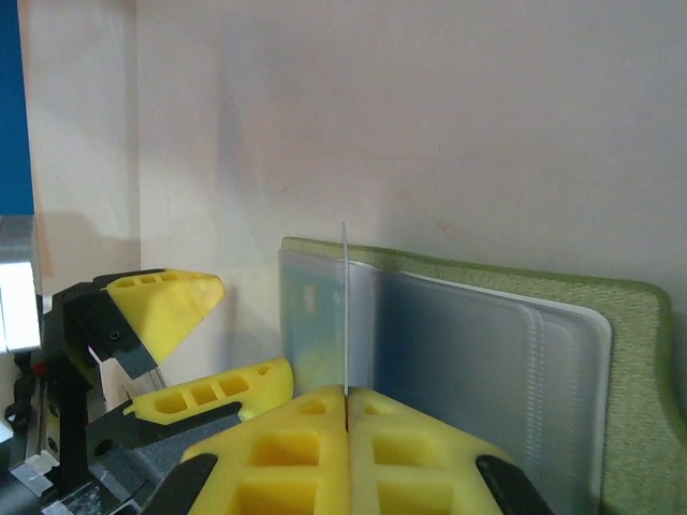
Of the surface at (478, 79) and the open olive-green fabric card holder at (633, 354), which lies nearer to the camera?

open olive-green fabric card holder at (633, 354)

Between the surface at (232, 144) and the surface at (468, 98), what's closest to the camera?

surface at (468, 98)

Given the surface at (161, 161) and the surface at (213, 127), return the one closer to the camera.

surface at (213, 127)

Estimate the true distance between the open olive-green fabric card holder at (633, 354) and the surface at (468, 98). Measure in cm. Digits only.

7.1

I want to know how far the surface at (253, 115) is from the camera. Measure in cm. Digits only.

23.1

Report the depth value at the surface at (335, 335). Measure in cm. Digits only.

15.1

